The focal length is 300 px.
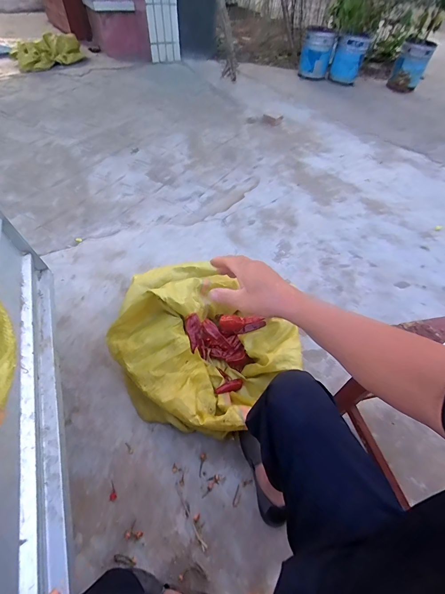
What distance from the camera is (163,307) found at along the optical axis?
0.95 meters

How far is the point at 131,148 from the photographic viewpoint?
1.89 metres

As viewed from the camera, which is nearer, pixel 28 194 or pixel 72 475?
pixel 72 475

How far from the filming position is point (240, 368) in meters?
1.02

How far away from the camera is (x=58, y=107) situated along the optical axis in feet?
6.76

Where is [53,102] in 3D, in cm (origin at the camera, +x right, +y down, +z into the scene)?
(-116.9, -134.4, 207.6)

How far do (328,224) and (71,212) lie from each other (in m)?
1.34

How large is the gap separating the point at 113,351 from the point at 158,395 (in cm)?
20.9

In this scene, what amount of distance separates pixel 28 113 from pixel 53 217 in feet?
3.33

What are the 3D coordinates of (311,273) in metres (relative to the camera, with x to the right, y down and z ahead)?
(0.393, -0.103, 1.320)

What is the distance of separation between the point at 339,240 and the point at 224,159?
862 mm

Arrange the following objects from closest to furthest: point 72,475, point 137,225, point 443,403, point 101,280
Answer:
point 443,403 → point 72,475 → point 101,280 → point 137,225

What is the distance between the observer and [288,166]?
6.028 feet

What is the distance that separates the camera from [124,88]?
7.601ft

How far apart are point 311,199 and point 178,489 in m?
1.53

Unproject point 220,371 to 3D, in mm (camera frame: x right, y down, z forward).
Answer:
(-7, 252, 1012)

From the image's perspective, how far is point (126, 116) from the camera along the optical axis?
2128 mm

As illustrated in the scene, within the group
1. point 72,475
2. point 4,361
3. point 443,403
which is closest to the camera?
point 443,403

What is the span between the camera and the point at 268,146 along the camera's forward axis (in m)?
1.81

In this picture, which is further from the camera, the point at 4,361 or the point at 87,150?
the point at 87,150

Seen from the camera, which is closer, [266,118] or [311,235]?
[311,235]

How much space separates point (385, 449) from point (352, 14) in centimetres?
261.9

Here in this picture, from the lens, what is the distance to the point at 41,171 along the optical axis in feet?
5.47
